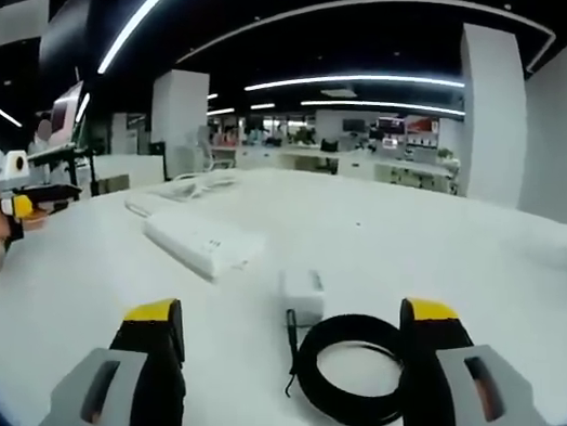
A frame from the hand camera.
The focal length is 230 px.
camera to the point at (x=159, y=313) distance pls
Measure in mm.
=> 89 mm
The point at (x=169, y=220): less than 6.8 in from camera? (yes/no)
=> no
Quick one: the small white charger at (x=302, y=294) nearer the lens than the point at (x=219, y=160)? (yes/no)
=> yes
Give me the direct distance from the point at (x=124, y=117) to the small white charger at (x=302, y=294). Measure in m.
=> 5.928 m
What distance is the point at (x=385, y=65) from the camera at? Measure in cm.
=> 341.2 cm
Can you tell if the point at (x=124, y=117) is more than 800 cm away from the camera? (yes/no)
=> no
